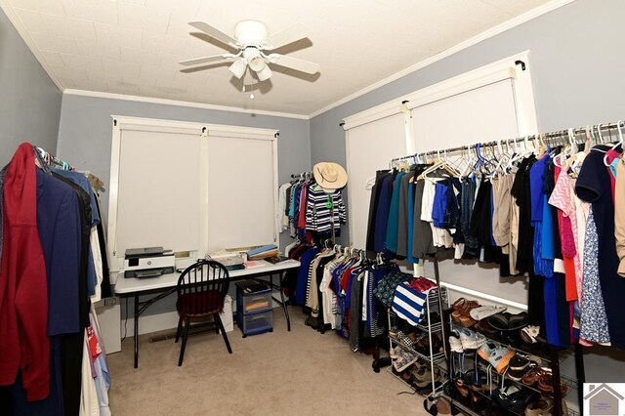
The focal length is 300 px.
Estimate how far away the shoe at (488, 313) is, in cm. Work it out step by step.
Opposite edges: (471, 317), (505, 306)
Physical span across the line of sight ≈ 24.9 cm
Apparent span = √((505 - 471)² + (317 - 306)²) = 36 px
Distance = focal length · physical span / apparent span = 300 · 24.9 / 36 = 207.5 cm
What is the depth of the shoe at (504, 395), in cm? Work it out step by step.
Opposite edges: (492, 392), (519, 392)
Physical span across the line of sight ≈ 16.1 cm
Apparent span = 519 - 492 = 27 px
Distance = focal length · physical span / apparent span = 300 · 16.1 / 27 = 178.9 cm
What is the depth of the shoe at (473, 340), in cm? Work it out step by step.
Opposite edges: (459, 338), (485, 338)
Physical span across the line of sight ≈ 17.7 cm
Apparent span = 485 - 459 = 26 px
Distance = focal length · physical span / apparent span = 300 · 17.7 / 26 = 204.2 cm
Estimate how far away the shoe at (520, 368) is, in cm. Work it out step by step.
Opposite edges: (523, 353), (514, 380)
Physical span across the line of sight ≈ 16.4 cm
Apparent span = √((523 - 514)² + (380 - 353)²) = 28 px
Distance = focal length · physical span / apparent span = 300 · 16.4 / 28 = 175.7 cm
